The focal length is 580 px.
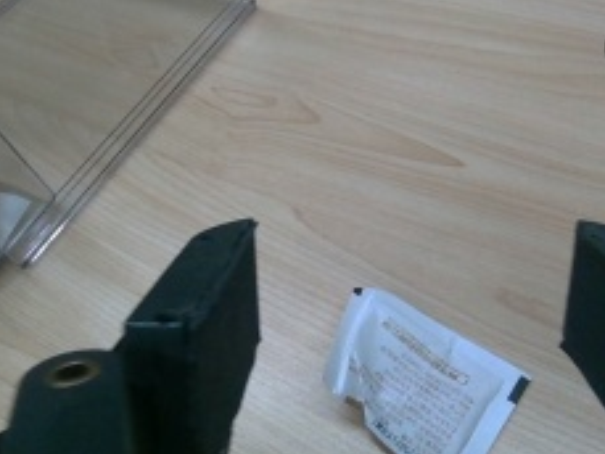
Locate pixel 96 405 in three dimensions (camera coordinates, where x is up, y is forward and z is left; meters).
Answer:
(-0.019, 0.063, 0.022)

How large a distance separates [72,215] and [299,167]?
10.2 centimetres

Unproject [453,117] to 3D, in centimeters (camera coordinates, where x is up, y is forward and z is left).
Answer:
(5.1, 25.9, -7.0)

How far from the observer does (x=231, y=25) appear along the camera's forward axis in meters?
0.32

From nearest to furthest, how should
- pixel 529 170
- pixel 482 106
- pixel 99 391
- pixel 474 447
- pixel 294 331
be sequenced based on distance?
pixel 99 391, pixel 474 447, pixel 294 331, pixel 529 170, pixel 482 106

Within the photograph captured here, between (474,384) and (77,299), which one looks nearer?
(474,384)

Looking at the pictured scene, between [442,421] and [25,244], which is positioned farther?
[25,244]

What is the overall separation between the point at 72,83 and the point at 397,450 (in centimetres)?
24.9

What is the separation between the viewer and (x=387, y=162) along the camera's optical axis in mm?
252

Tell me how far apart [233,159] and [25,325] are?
10.8cm

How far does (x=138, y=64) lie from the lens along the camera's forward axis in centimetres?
31.5

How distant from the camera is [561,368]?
0.623 feet

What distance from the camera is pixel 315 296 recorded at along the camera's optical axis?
0.728 ft

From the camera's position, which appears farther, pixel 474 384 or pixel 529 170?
pixel 529 170

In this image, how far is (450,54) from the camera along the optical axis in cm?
28.3

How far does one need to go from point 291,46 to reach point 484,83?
0.10 meters

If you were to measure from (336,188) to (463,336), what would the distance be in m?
0.09

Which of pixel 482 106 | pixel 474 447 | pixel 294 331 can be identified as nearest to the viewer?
pixel 474 447

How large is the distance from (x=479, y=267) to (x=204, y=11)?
21.4 cm

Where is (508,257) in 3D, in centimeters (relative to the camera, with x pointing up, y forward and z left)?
(-1.2, 21.6, -8.0)

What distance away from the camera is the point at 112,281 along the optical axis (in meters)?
0.24

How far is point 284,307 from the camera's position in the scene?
222mm

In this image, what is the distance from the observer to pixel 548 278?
8.21 inches
